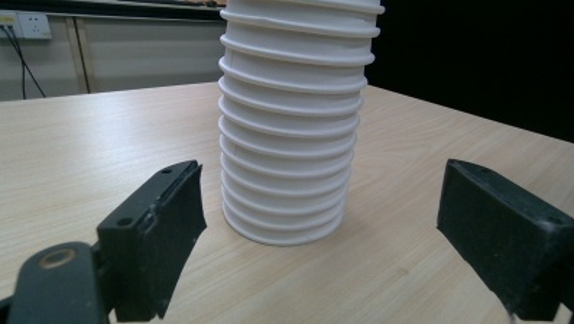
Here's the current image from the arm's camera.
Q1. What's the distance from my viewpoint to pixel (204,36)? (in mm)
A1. 1594mm

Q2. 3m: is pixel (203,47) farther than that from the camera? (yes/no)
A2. No

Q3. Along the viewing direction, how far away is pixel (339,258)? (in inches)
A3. 7.4in

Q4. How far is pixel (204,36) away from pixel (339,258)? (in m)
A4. 1.635m

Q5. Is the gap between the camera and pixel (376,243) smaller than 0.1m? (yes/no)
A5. No

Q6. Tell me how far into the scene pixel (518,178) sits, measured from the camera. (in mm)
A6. 310mm

